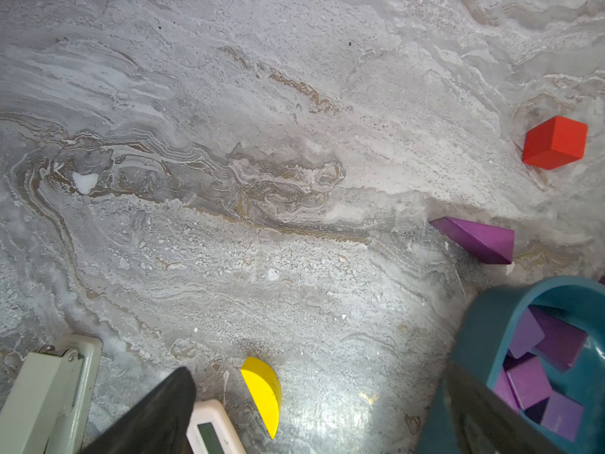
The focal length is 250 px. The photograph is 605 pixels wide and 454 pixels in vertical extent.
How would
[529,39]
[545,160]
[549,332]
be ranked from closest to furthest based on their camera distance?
[549,332], [545,160], [529,39]

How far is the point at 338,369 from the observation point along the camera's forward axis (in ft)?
0.69

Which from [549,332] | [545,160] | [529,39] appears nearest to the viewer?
[549,332]

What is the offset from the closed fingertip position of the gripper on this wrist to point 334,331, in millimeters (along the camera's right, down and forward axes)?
(21, 31, 119)

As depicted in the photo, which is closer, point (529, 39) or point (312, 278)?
point (312, 278)

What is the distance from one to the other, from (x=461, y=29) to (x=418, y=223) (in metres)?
0.19

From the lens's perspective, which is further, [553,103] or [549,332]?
[553,103]

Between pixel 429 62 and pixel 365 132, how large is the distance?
0.304ft

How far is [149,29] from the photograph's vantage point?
247mm

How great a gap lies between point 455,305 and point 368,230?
0.10m

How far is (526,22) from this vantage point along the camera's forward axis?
242mm

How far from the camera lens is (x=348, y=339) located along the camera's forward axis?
0.21m

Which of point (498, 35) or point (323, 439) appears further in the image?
point (498, 35)

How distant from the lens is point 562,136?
0.20 m

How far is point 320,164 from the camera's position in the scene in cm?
23.0

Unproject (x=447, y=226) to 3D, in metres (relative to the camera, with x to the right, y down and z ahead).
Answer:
(0.122, 0.000, 0.206)

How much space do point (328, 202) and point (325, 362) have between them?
0.417ft

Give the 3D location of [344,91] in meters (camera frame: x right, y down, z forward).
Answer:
(0.040, -0.118, 0.237)

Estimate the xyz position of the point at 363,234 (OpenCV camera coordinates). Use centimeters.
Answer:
(5.4, 0.7, 22.2)

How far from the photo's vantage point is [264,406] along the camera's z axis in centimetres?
18.5

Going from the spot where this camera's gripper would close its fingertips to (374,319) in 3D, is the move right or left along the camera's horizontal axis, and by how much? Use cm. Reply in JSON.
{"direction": "right", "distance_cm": 5.6}

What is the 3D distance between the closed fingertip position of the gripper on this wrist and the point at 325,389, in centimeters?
13.7

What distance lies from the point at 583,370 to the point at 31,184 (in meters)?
0.50

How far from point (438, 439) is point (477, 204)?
18.0 cm

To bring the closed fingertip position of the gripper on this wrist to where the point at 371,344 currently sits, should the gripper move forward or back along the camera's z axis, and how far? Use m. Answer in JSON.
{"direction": "forward", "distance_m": 0.118}

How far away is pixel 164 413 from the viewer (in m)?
0.08

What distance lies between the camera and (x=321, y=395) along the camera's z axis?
20.8 centimetres
